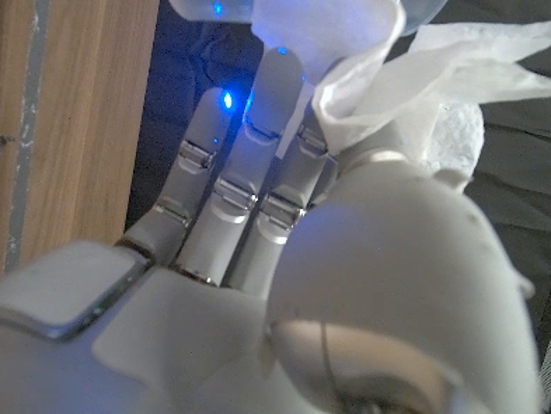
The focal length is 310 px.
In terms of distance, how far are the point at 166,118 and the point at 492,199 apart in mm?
610

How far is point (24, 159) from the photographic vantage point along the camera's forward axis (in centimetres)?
25.2

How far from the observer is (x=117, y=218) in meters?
0.471

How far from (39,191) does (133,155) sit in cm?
23.0

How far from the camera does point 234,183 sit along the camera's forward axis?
0.365 ft

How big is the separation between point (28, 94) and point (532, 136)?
756 mm

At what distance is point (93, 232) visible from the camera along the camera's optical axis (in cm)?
39.9

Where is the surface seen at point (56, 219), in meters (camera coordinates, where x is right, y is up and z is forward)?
(-0.225, -0.012, 0.313)

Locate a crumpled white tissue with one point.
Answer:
(428, 75)

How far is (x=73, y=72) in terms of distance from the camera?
11.83 inches

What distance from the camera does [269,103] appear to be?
4.51 inches

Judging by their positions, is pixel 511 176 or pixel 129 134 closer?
pixel 129 134

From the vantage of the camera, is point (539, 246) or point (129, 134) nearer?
point (129, 134)

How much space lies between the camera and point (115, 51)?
380mm

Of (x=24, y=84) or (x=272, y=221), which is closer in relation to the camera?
(x=272, y=221)

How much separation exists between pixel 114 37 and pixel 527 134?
0.696m

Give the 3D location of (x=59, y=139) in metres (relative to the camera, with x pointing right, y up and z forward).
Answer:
(-0.208, 0.060, 0.296)

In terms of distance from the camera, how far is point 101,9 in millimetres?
333

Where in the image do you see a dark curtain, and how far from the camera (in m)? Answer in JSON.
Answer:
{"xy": [541, 152], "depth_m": 0.601}
